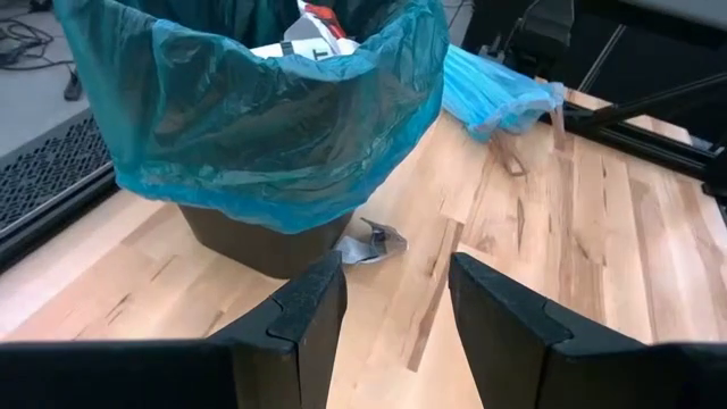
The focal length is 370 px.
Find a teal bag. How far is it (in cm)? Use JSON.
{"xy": [262, 118], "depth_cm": 19.1}
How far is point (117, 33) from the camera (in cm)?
19.6
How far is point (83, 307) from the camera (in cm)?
30.9
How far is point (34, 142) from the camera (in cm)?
67.4
